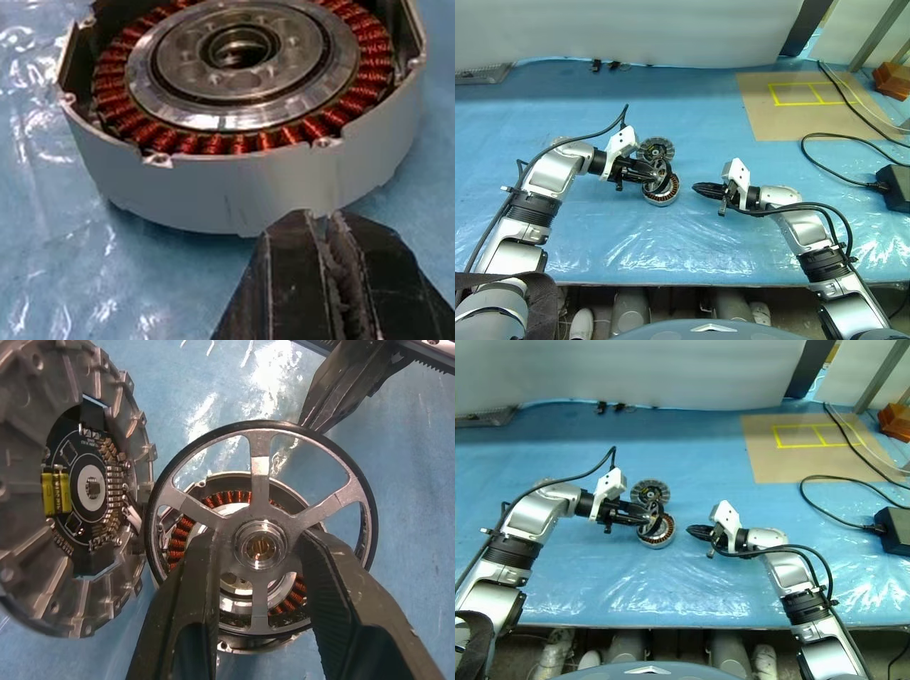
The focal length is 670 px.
distance the housing near <238, 101> and the spot at <383, 170>
Tell me briefly.
=> About 3.9 cm apart.
Could you tell me how far apart the spot at <381, 123> and the spot at <235, 192> really are? Tell me briefly.
=> I'd say 3.8 cm.
For the spot at <434, 302> and the housing near <238, 101>, which is farther from the camera? Tell me briefly.
=> The housing near <238, 101> lies farther out.
The spot at <381, 123> — depth? Tell me briefly.
=> The camera is 15.4 cm from the spot at <381, 123>.
closest to cam between the spot at <235, 192> and the spot at <224, 71>? Tell me briefly.
=> Going with the spot at <235, 192>.
In the actual world, the spot at <395, 111> is how far from the spot at <434, 302>? Tell me briefly.
=> Looks like 9.0 cm.
